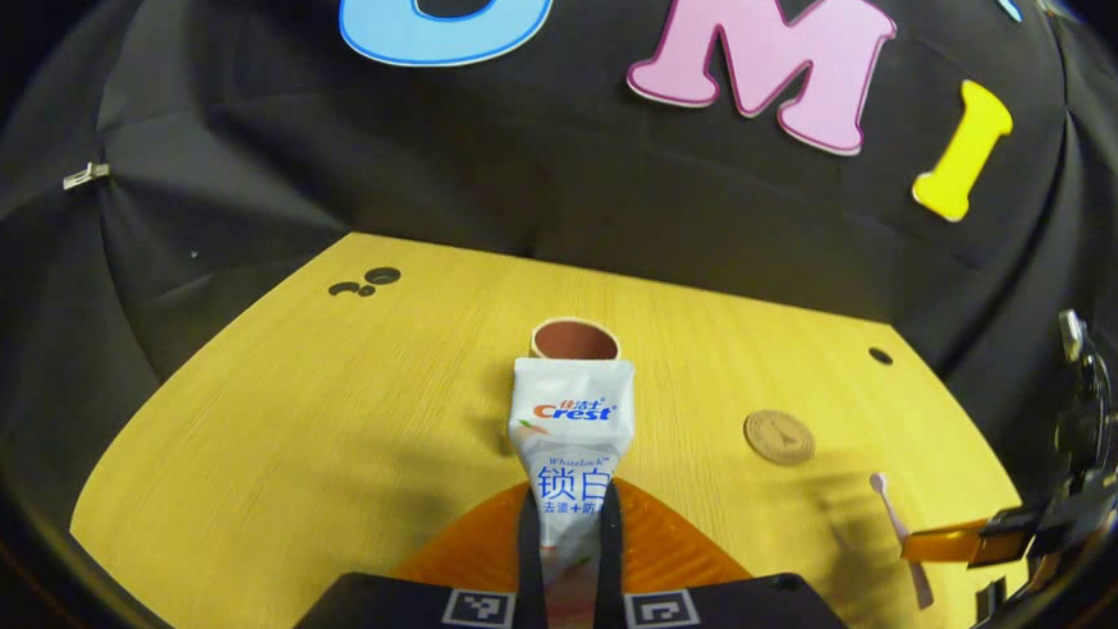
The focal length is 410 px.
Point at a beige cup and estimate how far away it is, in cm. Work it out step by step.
Location: (574, 340)
Opposite edges: (532, 337), (615, 341)
Span in the image = √((615 - 532)² + (341 - 337)²) = 83 px
Real span ≈ 7.1 cm
Distance = focal length × real span / span in the image = 410 × 7.1 / 83 = 35.1 cm
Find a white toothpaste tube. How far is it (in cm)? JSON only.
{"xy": [571, 439], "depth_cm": 13.0}
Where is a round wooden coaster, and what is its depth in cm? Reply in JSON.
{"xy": [778, 436], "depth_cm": 37.5}
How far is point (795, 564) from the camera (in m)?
0.241
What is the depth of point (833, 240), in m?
0.553
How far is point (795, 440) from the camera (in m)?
0.370
